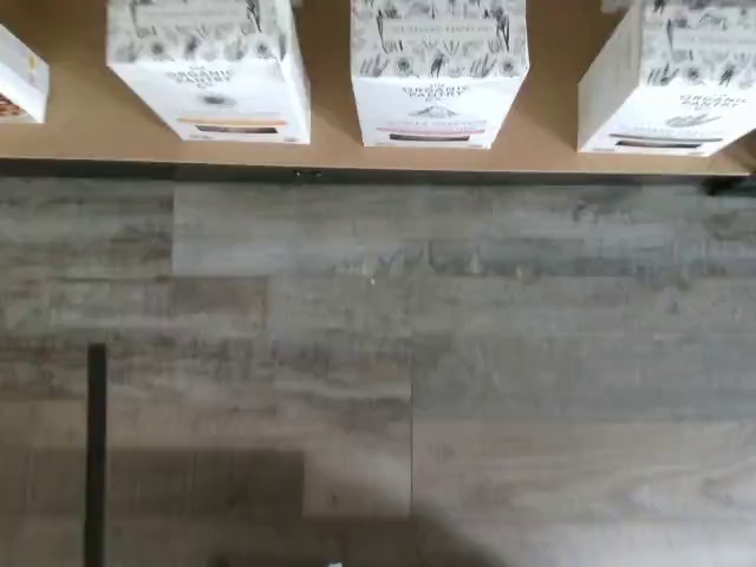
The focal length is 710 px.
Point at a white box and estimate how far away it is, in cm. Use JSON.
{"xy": [440, 65], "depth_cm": 48.6}
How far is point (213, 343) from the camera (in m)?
0.724
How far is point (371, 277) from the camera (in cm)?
72.8
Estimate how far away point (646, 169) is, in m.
0.665
